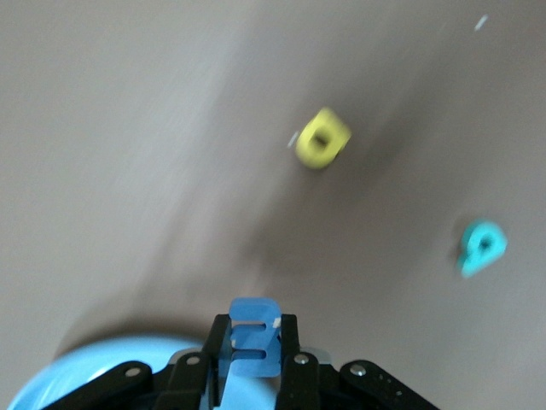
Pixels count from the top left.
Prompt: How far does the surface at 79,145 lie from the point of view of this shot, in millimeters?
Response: 194 mm

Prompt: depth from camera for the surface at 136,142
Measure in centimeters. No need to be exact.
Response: 19 cm

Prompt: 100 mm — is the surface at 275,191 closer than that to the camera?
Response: no

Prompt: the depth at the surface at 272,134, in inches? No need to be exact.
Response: 8 in

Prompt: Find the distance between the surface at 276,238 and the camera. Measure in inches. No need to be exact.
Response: 8 in

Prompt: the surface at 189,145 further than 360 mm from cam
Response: no

